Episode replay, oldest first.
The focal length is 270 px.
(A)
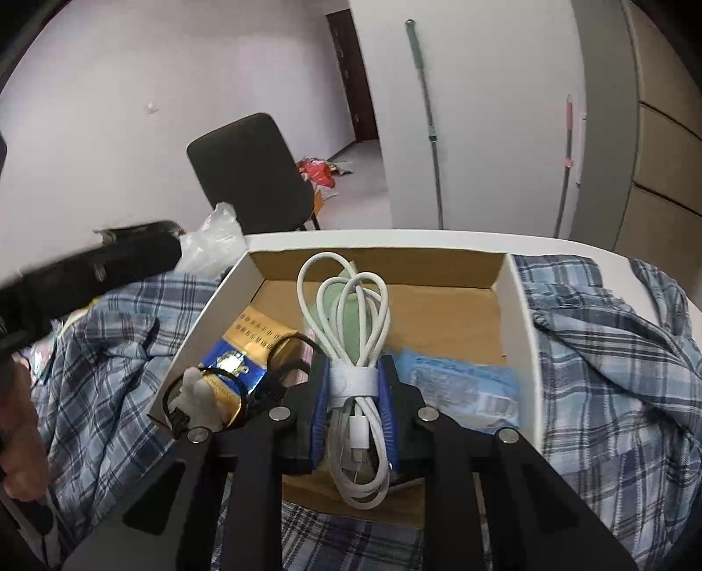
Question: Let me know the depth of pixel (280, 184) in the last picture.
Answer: 940 mm

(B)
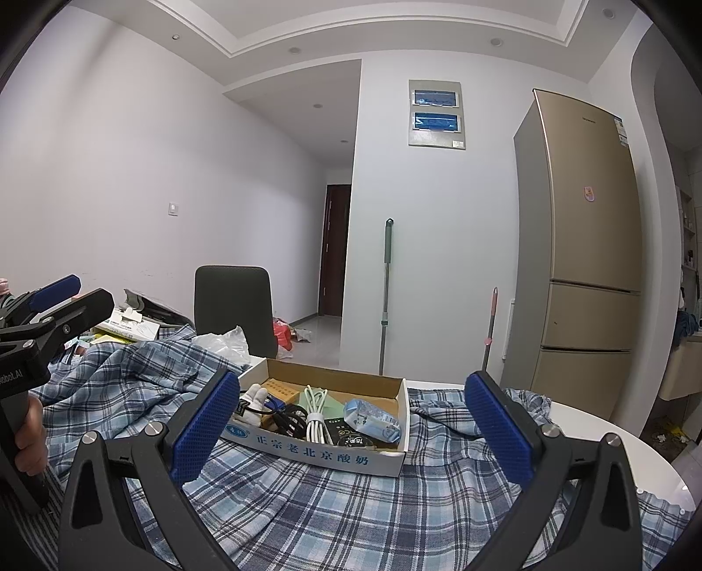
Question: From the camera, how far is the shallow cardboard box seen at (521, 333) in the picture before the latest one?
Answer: 142 mm

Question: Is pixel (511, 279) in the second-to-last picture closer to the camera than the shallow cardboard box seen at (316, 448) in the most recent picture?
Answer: Yes

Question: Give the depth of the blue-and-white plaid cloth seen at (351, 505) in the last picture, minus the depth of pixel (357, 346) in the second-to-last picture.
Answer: 68 mm

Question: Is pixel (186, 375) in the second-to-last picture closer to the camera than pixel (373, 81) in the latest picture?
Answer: Yes

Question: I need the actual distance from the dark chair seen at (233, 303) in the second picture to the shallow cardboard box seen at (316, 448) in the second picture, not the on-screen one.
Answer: 987 mm

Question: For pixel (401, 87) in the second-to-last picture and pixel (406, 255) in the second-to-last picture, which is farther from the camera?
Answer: Pixel (401, 87) in the second-to-last picture

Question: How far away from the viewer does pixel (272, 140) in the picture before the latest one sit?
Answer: 817 mm

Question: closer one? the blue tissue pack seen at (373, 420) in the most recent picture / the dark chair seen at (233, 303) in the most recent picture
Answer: The blue tissue pack

